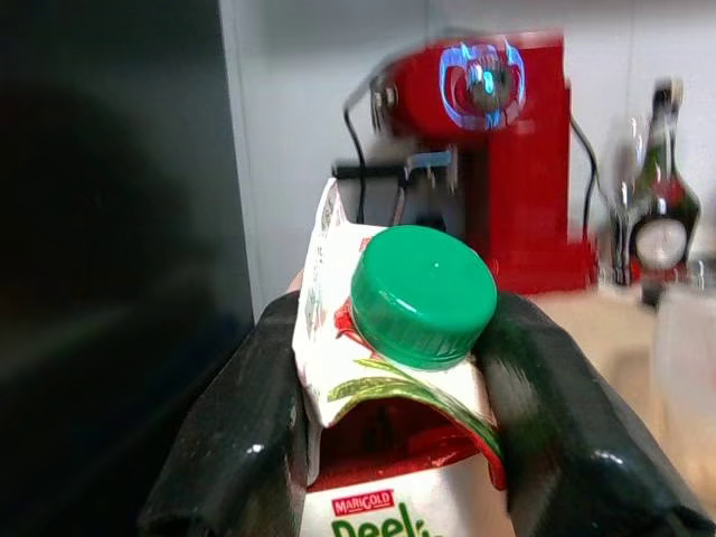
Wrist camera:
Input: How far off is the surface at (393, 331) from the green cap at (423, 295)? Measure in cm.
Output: approx 0.8 cm
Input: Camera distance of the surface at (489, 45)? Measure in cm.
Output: I'd estimate 46.7 cm.
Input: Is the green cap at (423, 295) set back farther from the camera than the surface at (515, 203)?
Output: no
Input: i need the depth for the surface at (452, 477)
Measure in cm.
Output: 7.7 cm.
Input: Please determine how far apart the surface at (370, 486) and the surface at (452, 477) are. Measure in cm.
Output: My estimate is 1.4 cm.
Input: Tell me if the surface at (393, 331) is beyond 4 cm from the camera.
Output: yes
